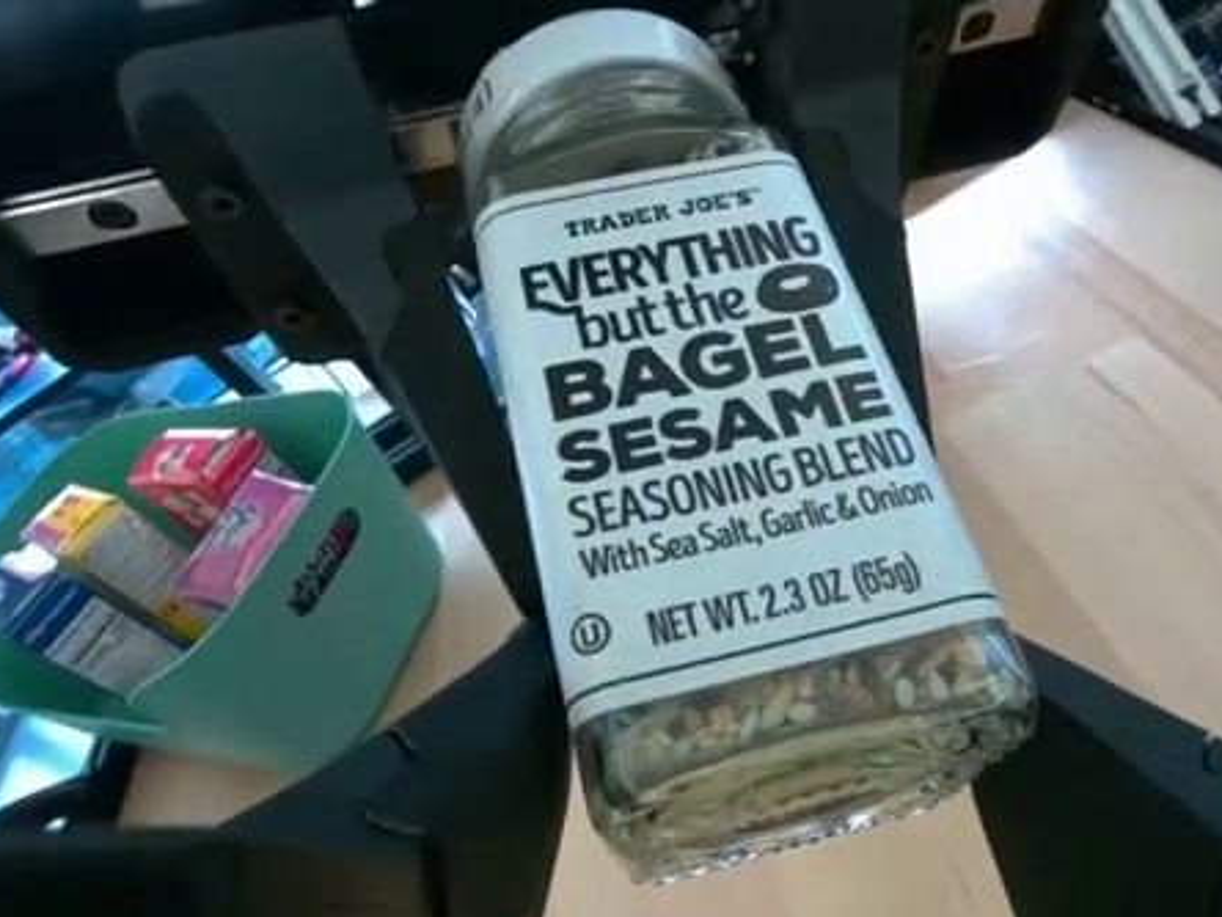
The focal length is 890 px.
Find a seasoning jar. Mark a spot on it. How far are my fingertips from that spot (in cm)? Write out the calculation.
Where the fingertips would meet: pixel (765, 660), depth ≈ 11.0 cm
Seasoning jar: pixel (794, 676), depth ≈ 8.1 cm
Ahead = object depth - fingertip depth = 8.1 - 11.0 = -2.9 cm
Right of the fingertips ≈ 0.0 cm
Down from the fingertips ≈ -0.3 cm
Total distance = √(ahead² + right² + down²) = √((-2.9)² + 0.0² + (-0.3)²) = 2.9 cm
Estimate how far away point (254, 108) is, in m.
0.11
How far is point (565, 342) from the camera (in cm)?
9.7
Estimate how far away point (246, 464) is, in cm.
47.8
